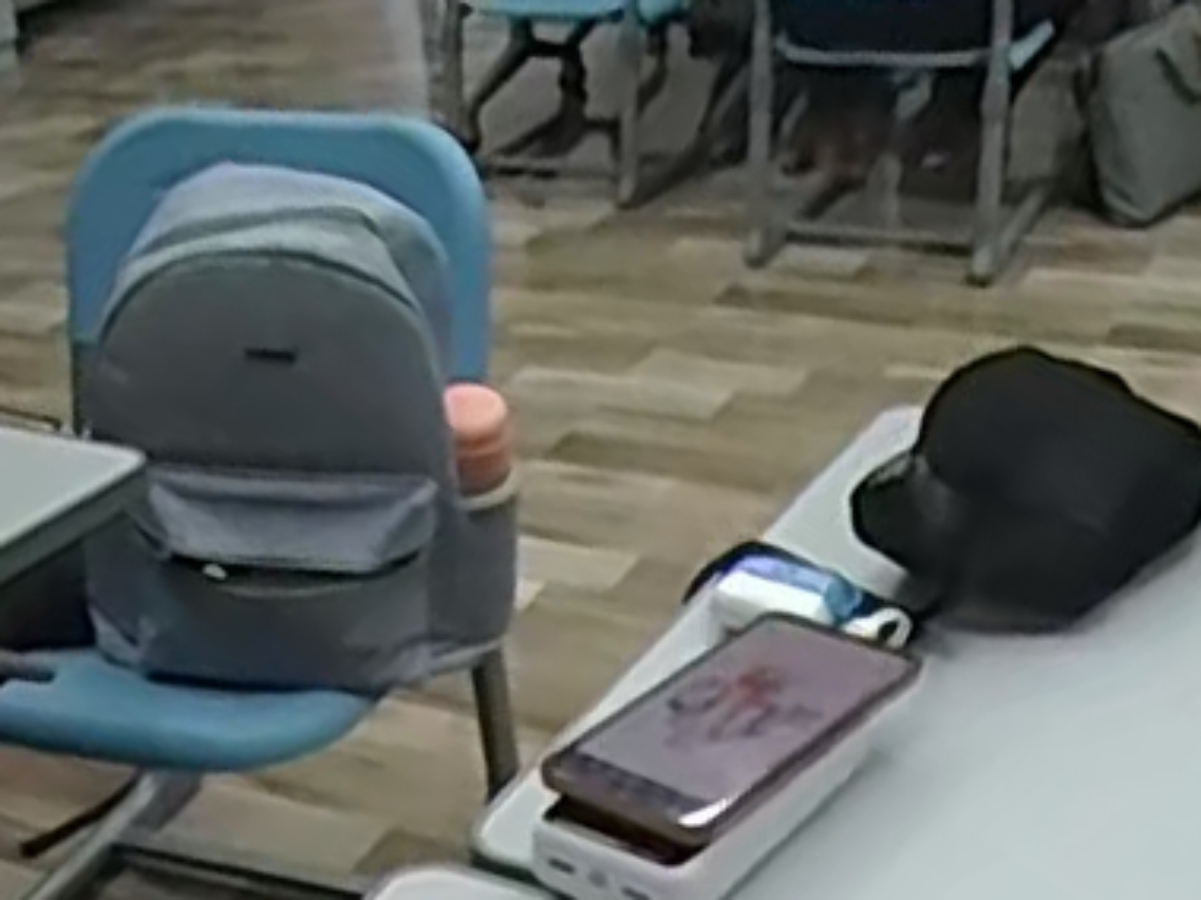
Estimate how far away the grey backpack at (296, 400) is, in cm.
137.0
